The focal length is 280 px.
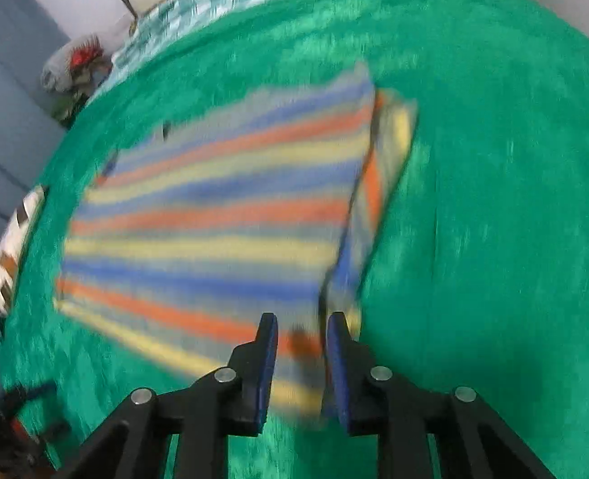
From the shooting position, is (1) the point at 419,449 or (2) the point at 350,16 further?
(2) the point at 350,16

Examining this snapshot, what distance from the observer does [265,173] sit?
213 mm

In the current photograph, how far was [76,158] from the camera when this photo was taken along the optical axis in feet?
1.88

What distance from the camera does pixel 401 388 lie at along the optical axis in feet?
0.23

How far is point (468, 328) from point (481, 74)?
0.22 m

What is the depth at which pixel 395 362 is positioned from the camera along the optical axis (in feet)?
0.41

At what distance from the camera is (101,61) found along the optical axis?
4.794 ft

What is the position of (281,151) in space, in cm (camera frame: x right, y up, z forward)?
(-1.0, 7.0, 21.6)

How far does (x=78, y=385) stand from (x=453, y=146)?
0.41 m

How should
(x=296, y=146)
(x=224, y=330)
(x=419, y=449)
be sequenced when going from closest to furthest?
(x=419, y=449) → (x=224, y=330) → (x=296, y=146)

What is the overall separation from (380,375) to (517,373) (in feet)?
0.30

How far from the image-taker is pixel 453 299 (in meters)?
0.13

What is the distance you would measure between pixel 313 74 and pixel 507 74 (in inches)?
7.90

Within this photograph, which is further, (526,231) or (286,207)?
(286,207)

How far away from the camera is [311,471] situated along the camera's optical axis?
113 millimetres

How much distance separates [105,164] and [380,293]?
1.629 feet

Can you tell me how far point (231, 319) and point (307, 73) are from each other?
0.26m

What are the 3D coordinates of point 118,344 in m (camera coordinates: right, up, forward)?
(-0.163, -0.095, 0.207)

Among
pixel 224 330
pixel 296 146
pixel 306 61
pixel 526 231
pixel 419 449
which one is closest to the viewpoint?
pixel 419 449

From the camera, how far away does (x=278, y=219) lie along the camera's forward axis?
0.611 feet

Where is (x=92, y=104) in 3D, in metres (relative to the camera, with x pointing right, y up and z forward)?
(-0.936, 0.633, 0.932)

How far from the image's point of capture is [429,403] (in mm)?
65

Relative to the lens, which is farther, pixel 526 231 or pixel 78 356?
pixel 78 356
